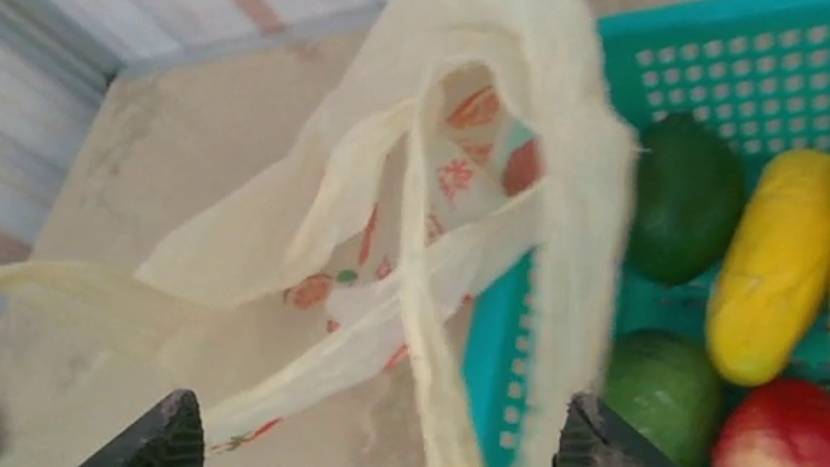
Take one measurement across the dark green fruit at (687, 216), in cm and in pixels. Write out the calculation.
True size ≈ 8.2 cm
Edge pixels: (679, 283), (699, 122)
Size in the image = sqrt((699 - 679)^2 + (283 - 122)^2) = 162 px
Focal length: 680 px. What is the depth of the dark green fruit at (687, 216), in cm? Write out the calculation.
Depth = focal length * true size / size in the image = 680 * 8.2 / 162 = 34.4 cm
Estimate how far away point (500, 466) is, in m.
0.281
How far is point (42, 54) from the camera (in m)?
0.833
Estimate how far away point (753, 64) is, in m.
0.325
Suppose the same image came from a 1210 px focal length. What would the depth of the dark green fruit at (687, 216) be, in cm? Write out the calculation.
Depth = focal length * true size / size in the image = 1210 * 8.2 / 162 = 61.2 cm
